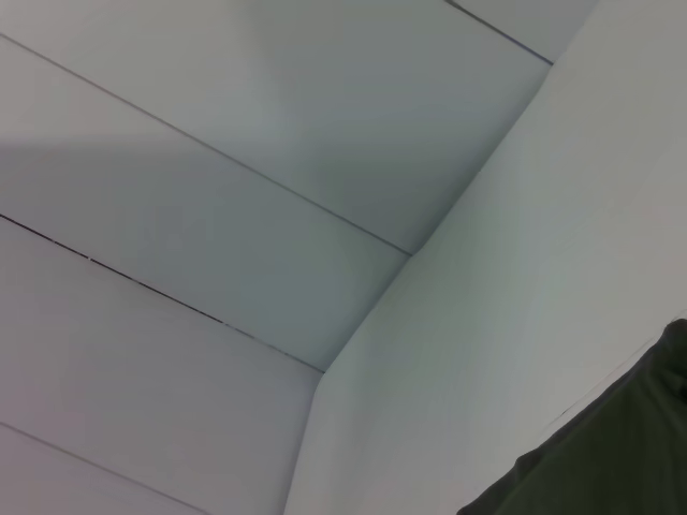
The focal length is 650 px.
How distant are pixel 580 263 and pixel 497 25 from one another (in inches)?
18.63

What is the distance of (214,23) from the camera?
0.967m

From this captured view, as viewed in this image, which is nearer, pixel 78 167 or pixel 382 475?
pixel 382 475

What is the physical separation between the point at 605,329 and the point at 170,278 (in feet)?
3.091

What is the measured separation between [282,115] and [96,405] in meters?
0.574

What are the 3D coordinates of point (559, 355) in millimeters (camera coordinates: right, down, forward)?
(171, 78, 535)

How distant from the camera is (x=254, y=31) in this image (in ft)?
3.168

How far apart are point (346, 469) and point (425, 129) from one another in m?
0.522

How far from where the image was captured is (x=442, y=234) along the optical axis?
3.420ft

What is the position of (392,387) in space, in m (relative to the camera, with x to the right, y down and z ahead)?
(0.058, 0.176, 0.894)

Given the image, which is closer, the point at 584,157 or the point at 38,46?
the point at 584,157

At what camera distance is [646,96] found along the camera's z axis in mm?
623

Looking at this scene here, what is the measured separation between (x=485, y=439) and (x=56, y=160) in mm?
913

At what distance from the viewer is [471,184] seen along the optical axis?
1.033m

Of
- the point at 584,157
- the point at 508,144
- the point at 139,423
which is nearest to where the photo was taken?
the point at 584,157

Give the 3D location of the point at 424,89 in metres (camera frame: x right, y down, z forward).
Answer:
(0.111, -0.256, 0.978)

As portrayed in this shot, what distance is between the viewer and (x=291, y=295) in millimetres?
1244

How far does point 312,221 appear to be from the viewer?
44.84 inches

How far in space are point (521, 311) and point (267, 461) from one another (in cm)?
69.6

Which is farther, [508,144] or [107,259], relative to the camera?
[107,259]

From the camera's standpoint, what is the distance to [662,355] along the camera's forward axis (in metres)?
0.384

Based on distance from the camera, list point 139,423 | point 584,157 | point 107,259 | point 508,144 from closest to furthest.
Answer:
point 584,157, point 508,144, point 139,423, point 107,259

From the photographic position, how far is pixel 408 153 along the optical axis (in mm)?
1039
